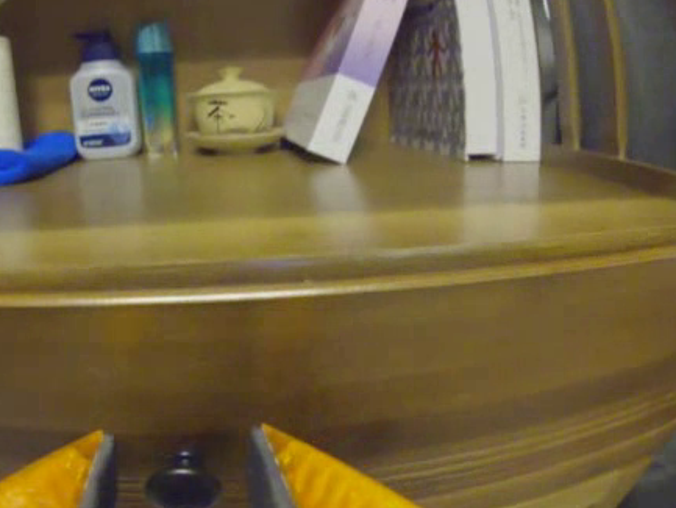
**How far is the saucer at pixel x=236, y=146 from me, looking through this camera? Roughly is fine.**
about 0.41 meters

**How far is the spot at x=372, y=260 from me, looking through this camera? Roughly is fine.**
about 0.16 meters

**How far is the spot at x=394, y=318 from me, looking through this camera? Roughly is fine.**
about 0.16 meters

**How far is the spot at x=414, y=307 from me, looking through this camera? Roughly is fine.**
about 0.16 meters

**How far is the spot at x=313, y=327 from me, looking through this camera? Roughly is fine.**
about 0.15 meters

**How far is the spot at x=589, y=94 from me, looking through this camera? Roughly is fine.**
about 0.31 meters

